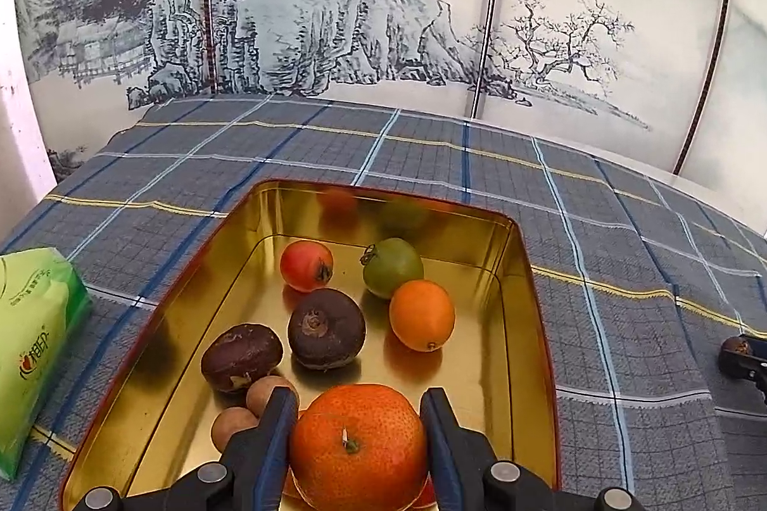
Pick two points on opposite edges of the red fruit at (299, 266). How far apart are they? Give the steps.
Actual span ≈ 3.2 cm
Edges: (279, 266), (333, 266)
Apparent span = 333 - 279 = 54 px
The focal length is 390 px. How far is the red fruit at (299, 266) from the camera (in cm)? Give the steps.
Depth = focal length * actual span / apparent span = 390 * 3.2 / 54 = 23.1 cm
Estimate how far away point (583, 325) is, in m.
0.238
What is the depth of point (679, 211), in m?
0.406
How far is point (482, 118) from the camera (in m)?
0.656
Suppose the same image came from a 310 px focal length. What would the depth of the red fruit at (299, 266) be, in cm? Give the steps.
Depth = focal length * actual span / apparent span = 310 * 3.2 / 54 = 18.4 cm
